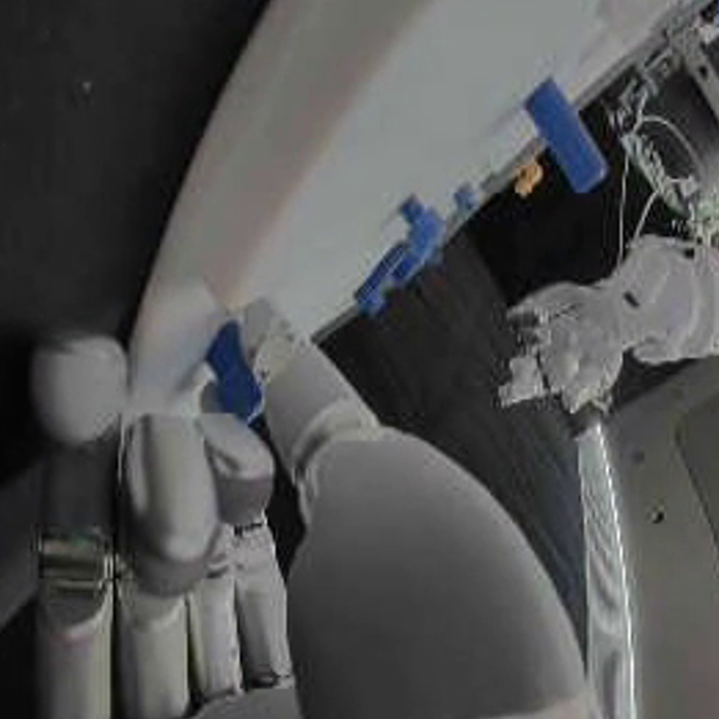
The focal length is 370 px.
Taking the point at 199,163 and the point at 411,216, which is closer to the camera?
the point at 199,163

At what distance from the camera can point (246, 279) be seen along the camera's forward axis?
2.92 inches

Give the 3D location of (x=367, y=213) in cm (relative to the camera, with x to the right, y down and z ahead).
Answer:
(0.3, -3.5, 11.0)

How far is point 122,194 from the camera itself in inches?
2.20

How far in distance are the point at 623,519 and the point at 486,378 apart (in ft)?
3.550

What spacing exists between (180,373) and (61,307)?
61 millimetres

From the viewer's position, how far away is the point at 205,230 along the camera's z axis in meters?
0.068

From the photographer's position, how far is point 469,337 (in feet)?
6.038

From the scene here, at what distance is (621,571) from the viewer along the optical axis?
1488 mm

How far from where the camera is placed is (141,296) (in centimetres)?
8.2

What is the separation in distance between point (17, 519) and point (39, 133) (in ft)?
0.375

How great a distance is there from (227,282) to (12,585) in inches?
6.91

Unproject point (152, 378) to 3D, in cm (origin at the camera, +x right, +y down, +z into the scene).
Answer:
(-6.3, 0.3, 10.2)

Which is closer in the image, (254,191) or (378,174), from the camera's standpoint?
(254,191)

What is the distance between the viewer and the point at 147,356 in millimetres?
90

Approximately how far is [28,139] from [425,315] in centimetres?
155.1

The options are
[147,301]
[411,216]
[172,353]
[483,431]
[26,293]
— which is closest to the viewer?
[26,293]

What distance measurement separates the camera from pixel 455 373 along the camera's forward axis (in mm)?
1516

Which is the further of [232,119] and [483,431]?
[483,431]

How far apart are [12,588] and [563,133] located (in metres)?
0.302

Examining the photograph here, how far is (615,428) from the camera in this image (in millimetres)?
2412

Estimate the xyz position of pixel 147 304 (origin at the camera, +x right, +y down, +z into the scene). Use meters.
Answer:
(-0.050, -0.013, 0.080)

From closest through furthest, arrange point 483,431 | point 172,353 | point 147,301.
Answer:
point 147,301
point 172,353
point 483,431
